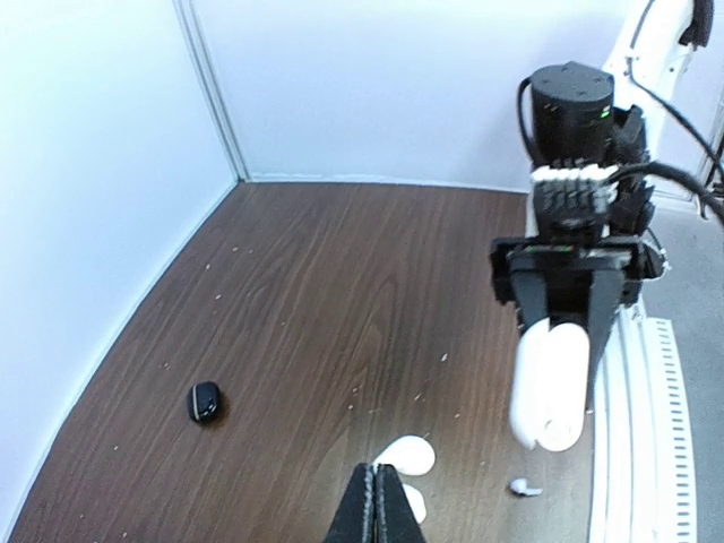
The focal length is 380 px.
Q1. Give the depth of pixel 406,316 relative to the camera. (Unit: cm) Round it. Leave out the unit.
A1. 49

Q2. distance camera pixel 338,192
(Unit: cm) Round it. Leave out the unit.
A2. 72

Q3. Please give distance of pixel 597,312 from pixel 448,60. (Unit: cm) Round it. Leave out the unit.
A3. 55

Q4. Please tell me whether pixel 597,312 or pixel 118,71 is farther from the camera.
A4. pixel 118,71

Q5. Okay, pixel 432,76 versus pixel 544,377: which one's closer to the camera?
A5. pixel 544,377

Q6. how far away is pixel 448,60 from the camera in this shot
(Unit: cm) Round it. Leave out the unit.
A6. 57

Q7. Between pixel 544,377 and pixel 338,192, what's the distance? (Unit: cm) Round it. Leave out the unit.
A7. 61

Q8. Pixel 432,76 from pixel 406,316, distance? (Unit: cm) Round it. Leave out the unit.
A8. 42

